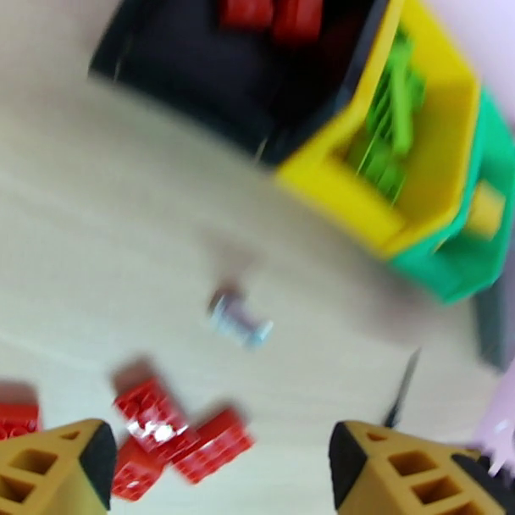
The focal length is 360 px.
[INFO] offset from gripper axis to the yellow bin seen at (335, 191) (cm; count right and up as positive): (6.9, 2.9)
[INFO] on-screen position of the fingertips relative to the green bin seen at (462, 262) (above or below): below
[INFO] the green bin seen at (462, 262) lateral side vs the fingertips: right
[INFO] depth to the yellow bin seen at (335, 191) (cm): 20.6
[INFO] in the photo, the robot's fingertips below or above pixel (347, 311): below
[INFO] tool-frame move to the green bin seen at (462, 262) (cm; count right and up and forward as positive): (24.0, -4.7, 20.1)
